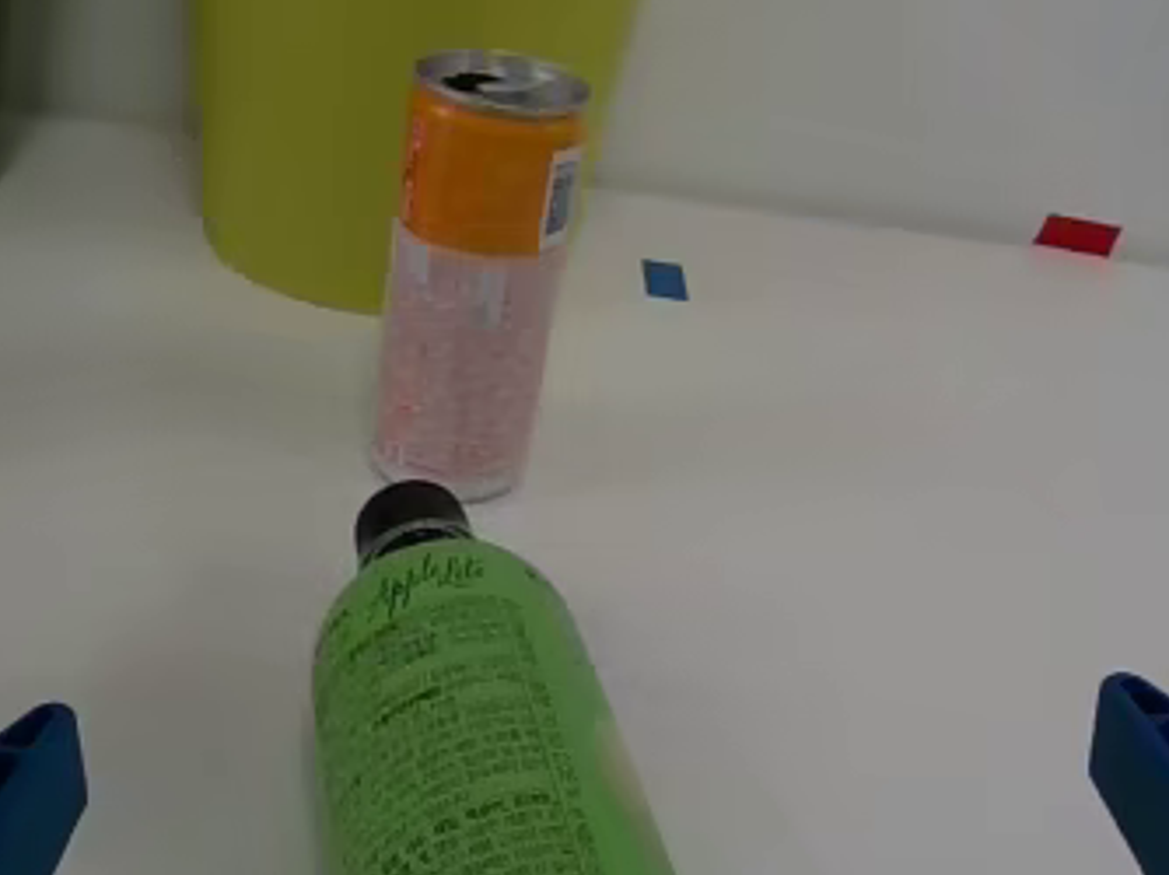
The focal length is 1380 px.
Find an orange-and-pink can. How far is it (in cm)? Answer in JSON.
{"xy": [481, 232], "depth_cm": 39.2}
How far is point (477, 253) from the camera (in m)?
0.40
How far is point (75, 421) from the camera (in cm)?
44.2
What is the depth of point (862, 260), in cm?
68.3
